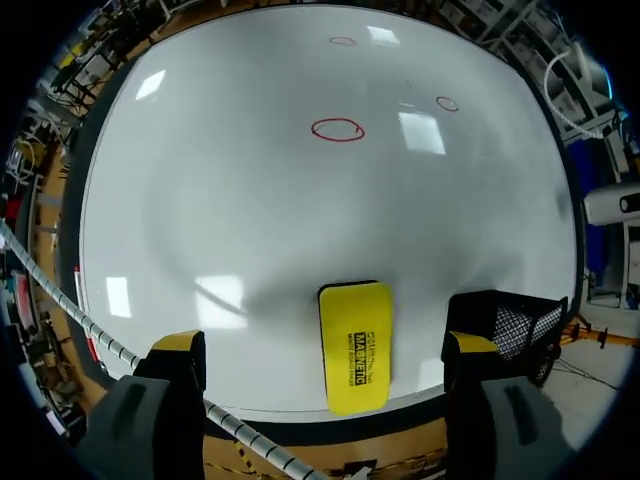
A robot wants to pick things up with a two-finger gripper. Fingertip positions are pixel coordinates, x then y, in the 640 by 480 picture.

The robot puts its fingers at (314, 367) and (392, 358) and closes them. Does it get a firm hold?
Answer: Yes

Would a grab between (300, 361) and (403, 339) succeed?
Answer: Yes

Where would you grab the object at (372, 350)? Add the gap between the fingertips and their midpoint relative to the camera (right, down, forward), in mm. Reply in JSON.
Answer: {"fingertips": [[308, 352], [394, 342]], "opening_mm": 70, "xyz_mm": [22, 82, 152]}

